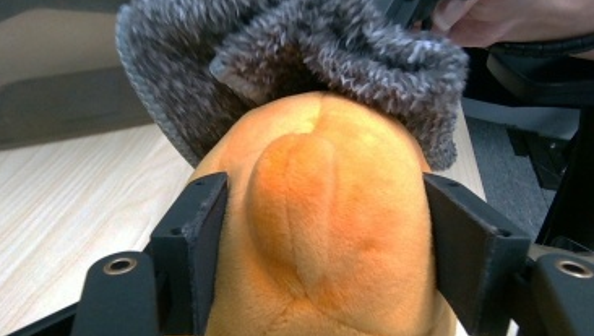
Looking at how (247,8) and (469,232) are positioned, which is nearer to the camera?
(469,232)

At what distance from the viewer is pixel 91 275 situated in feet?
0.20

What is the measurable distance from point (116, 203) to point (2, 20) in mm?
135

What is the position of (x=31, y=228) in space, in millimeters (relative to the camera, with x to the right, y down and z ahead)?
(-175, 40, 225)

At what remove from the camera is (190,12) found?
0.11 m

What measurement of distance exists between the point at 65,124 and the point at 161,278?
0.28m

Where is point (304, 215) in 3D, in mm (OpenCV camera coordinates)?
(2, 10, 77)

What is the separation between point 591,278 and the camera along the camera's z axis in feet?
0.20

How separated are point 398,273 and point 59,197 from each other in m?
0.26

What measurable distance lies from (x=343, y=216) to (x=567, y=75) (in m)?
0.31

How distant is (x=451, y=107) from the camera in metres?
0.11

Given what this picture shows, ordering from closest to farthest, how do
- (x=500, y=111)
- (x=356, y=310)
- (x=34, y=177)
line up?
1. (x=356, y=310)
2. (x=34, y=177)
3. (x=500, y=111)

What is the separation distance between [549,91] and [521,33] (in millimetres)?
80

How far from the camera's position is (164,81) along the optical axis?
122 mm

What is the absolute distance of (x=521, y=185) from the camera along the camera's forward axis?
116.0cm

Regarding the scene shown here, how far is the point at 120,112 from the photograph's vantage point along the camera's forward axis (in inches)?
11.59

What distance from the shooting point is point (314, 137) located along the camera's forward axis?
0.276 feet

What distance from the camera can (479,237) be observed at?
72 millimetres

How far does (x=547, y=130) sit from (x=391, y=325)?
154.4 centimetres

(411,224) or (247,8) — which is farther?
(247,8)

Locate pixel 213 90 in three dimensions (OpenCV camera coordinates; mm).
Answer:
(-30, -28, 124)

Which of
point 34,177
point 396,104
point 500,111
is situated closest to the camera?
point 396,104

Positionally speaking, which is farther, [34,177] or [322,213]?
[34,177]
